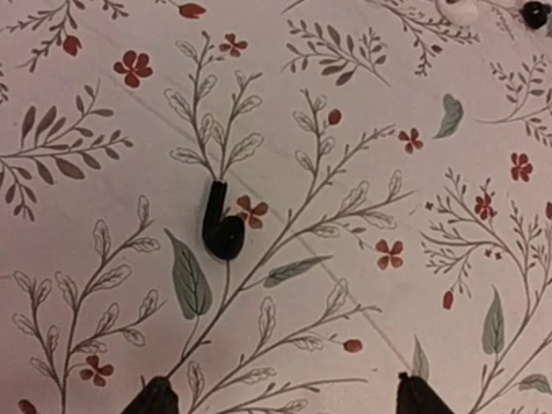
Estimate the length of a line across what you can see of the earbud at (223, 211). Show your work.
Physical size ≈ 3.0 cm
Endpoints: (223, 182), (223, 259)
Apparent size = 259 − 182 = 77 px
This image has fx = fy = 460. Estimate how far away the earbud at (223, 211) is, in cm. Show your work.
Distance = focal length × physical size / apparent size = 460 × 3.0 / 77 = 17.9 cm
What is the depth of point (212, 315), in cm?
16.9
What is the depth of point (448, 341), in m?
0.19
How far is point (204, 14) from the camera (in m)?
0.20
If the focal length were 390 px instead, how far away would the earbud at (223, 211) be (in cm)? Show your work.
Distance = focal length × physical size / apparent size = 390 × 3.0 / 77 = 15.2 cm
